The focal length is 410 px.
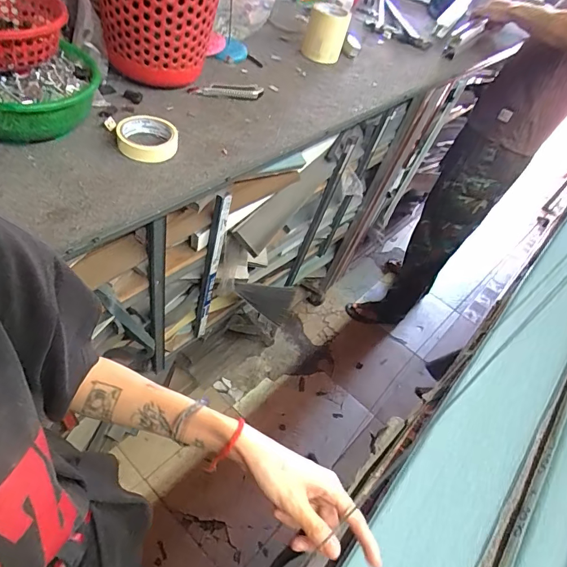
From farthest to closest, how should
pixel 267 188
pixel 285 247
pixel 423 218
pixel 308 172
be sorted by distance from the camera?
1. pixel 423 218
2. pixel 285 247
3. pixel 308 172
4. pixel 267 188

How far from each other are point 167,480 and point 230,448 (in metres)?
1.04

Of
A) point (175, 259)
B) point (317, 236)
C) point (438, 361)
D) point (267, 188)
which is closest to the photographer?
point (175, 259)

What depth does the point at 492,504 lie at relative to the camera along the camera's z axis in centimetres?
48.5

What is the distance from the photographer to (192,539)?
112.0cm

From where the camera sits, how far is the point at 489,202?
4.857 feet

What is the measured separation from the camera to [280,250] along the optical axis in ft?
3.97

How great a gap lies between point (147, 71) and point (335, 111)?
0.38m

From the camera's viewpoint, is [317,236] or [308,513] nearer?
[308,513]

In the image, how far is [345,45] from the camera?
1.13 metres

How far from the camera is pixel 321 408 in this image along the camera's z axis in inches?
60.62

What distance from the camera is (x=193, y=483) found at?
4.008ft

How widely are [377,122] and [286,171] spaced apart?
37.1 cm

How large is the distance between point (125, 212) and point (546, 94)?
1230 millimetres

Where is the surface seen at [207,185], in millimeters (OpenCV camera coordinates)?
(-119, -146, 627)

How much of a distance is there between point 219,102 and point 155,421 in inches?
25.20

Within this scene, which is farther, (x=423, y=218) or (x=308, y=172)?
(x=423, y=218)

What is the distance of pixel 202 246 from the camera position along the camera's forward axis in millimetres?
843

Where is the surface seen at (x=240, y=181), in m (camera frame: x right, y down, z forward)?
(-0.092, -0.200, 0.840)

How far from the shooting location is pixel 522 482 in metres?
0.52

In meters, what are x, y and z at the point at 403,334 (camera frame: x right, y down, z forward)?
(0.517, 0.234, 1.860)

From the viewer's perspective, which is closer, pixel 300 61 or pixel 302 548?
pixel 302 548

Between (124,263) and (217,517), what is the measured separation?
2.935 ft
